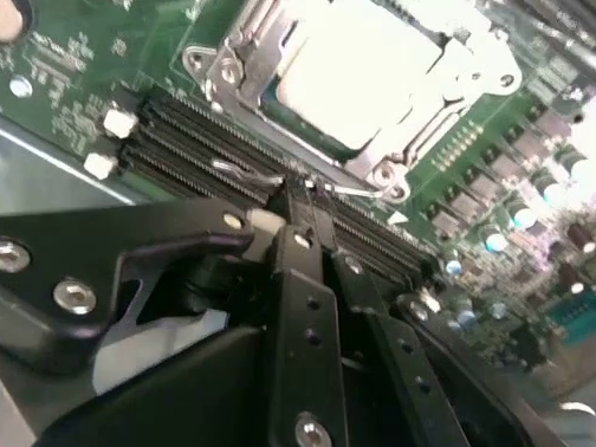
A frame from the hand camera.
Prompt: how much behind the cpu near (x=363, y=60) is the thin lever near (x=225, y=166)
Measure in millimetres. No need to be exact.
Response: 30 mm

Prompt: how much behind the cover near (x=245, y=53) is the spot at (x=146, y=199)
Measure in millimetres. No need to be exact.
Response: 38 mm

Prompt: how much behind the spot at (x=261, y=226) is the spot at (x=576, y=227)
Measure in millimetres. No need to be exact.
Response: 75 mm

Prompt: how much behind the spot at (x=63, y=315) is the spot at (x=335, y=162)
Measure in millimetres. No need to be exact.
Response: 120 mm

Prompt: At what distance from the camera does the spot at (x=585, y=63) appear? Measure in millimetres. No need to be exact.
Response: 163 mm

